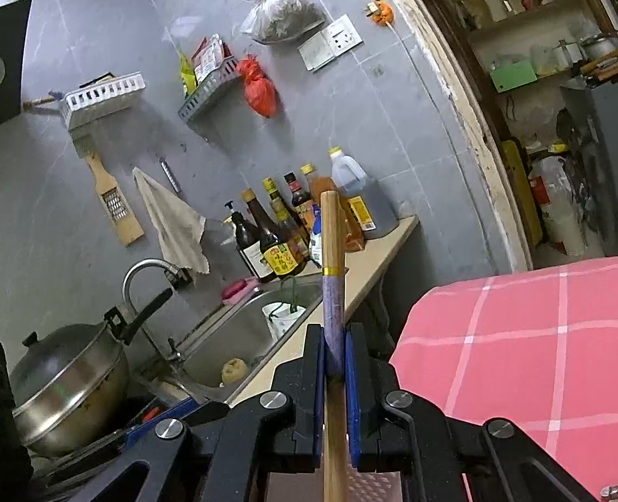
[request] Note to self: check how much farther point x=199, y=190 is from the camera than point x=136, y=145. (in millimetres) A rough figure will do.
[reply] 137 mm
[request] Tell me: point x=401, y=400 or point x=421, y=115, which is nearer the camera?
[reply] Point x=401, y=400
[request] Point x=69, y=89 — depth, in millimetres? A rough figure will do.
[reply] 726 mm
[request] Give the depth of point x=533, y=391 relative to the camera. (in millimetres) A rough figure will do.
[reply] 229 mm
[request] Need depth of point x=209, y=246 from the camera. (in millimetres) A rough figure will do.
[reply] 1010 mm
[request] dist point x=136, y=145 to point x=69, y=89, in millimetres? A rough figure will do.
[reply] 303 mm
